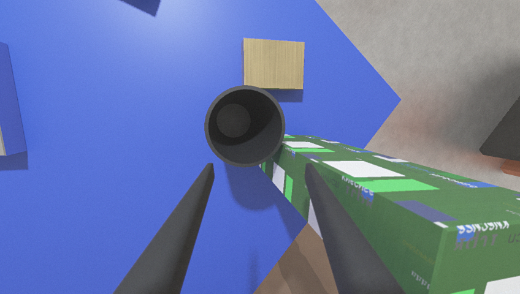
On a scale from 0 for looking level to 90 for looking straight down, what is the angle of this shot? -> 73°
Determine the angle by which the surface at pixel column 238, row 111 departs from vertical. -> 90°
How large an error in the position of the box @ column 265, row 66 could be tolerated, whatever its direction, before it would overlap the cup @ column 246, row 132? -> 1.2 cm
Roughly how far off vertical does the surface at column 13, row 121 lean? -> 0°
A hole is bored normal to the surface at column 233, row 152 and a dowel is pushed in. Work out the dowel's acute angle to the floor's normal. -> 83°
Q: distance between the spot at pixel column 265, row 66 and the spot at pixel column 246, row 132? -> 7.8 cm
